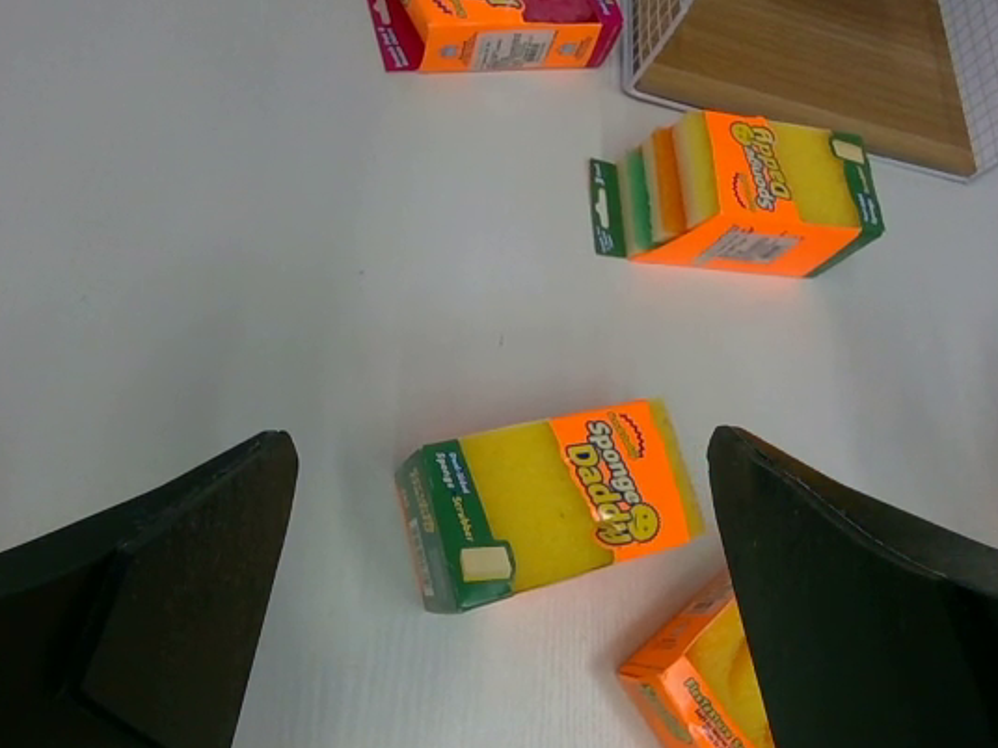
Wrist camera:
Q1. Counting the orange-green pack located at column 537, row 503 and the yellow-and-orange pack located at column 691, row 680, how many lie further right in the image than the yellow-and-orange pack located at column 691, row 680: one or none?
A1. none

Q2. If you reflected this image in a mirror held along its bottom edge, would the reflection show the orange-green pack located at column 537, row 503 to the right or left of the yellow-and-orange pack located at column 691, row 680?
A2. left

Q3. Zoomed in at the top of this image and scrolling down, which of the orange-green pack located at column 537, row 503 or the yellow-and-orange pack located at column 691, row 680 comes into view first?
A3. the orange-green pack

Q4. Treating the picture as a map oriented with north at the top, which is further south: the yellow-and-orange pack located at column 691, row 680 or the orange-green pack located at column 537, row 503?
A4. the yellow-and-orange pack

